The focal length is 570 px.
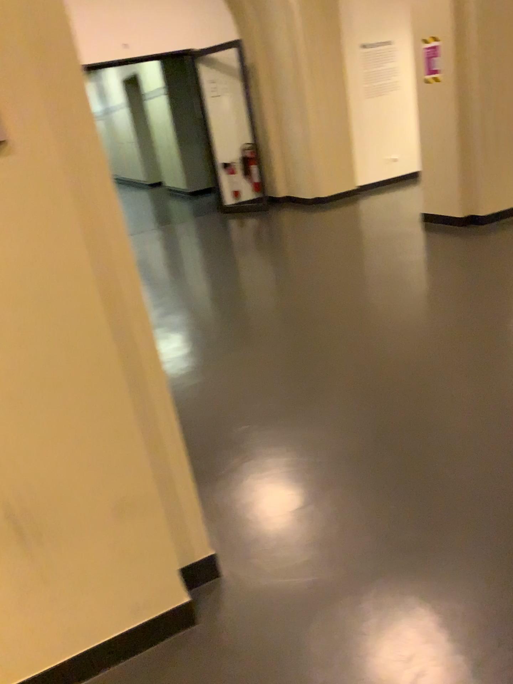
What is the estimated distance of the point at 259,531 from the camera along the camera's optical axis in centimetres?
203

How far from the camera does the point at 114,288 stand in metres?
1.45

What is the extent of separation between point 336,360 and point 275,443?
0.85m

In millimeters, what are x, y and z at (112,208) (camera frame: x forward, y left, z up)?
(1437, 361, 319)

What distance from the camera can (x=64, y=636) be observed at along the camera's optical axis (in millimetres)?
1539

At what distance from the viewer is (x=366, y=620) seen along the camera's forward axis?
5.29ft

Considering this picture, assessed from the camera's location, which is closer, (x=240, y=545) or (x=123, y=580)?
(x=123, y=580)

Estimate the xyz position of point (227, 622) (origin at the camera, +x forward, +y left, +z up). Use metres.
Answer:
(1.68, 0.08, -0.85)

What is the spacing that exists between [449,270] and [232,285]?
1.76 metres

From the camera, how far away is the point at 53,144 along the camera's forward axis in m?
1.21

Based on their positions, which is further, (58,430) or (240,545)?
(240,545)

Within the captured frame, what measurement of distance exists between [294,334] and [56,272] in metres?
2.54

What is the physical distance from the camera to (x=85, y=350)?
1346 mm

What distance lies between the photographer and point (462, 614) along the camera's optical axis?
5.17 feet

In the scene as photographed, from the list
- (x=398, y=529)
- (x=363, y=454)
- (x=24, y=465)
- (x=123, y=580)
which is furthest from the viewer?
(x=363, y=454)

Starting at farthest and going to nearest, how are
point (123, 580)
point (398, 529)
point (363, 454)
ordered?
point (363, 454) > point (398, 529) > point (123, 580)

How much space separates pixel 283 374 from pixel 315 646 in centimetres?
175

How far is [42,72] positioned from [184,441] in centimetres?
184

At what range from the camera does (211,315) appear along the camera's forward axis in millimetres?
4297

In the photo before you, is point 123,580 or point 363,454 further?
point 363,454

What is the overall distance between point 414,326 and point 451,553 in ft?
6.20

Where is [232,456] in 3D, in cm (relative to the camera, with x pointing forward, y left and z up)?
(251, 10, -54)

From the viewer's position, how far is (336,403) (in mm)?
2787
